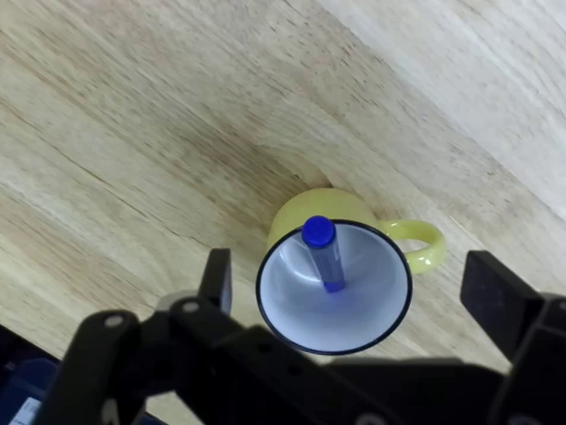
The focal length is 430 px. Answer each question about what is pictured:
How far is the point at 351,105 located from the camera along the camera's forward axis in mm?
314

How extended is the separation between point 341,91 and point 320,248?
133 mm

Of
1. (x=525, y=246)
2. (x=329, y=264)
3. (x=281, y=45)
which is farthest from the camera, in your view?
(x=525, y=246)

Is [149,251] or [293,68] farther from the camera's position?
[149,251]

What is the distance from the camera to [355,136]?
32.1 centimetres

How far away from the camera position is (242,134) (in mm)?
322

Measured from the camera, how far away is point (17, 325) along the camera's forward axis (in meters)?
0.385

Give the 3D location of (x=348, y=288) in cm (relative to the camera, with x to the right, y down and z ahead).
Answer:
(5.1, 5.9, 33.5)

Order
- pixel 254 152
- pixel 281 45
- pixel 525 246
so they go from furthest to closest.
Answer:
pixel 525 246
pixel 254 152
pixel 281 45

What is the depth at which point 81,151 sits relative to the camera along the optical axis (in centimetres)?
32.8

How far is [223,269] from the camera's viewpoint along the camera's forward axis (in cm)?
13.7

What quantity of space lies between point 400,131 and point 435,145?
2.8 centimetres

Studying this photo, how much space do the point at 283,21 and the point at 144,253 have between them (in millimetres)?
210

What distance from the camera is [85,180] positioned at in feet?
1.101

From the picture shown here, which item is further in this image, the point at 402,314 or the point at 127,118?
the point at 127,118

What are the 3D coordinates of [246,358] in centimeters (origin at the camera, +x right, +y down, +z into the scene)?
(-0.7, 3.0, 8.7)

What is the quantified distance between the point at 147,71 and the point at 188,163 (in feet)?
0.234

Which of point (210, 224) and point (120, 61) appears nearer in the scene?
point (120, 61)

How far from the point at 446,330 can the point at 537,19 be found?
0.247 metres

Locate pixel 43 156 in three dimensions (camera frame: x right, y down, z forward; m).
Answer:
(-0.185, -0.044, 0.329)

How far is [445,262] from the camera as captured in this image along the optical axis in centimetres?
35.7

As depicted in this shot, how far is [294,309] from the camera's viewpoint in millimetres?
300

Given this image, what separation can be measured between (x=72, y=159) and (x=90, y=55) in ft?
0.261
